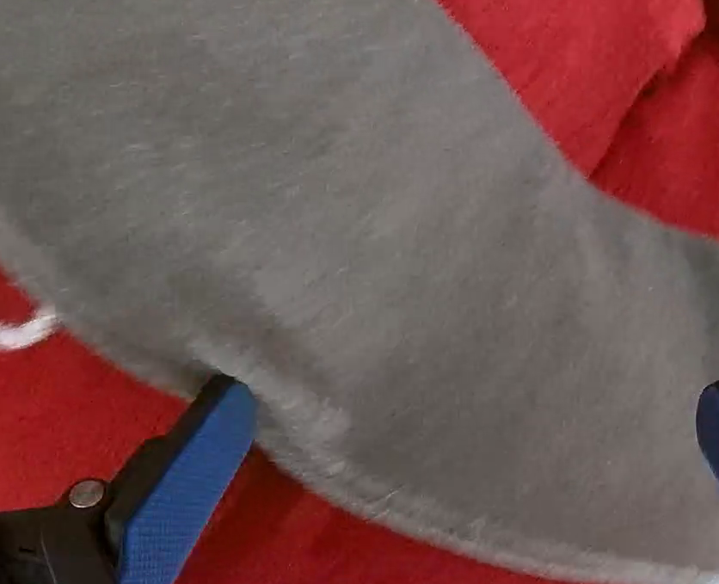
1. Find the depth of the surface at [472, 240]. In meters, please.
0.134 meters
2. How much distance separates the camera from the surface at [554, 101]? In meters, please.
0.162 meters
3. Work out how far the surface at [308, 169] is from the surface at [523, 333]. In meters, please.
0.072 meters
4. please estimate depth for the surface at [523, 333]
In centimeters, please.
13.8 centimeters
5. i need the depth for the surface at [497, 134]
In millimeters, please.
139 millimeters
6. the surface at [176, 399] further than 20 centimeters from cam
no
